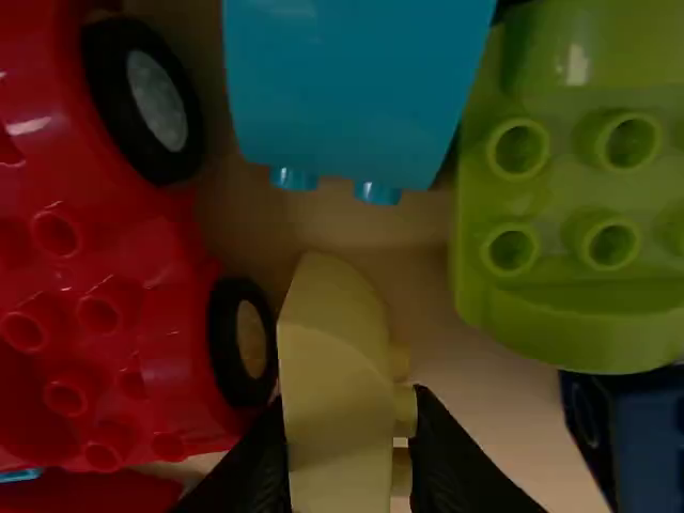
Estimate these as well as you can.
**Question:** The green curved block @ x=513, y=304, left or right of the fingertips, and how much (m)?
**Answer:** Right: 0.027 metres.

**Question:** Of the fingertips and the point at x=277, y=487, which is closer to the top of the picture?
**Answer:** The fingertips.

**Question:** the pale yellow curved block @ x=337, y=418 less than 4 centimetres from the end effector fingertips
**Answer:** Yes.

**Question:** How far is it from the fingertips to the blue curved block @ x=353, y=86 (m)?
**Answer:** ~0.070 metres.

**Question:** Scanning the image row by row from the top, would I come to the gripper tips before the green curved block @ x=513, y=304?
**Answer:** No.

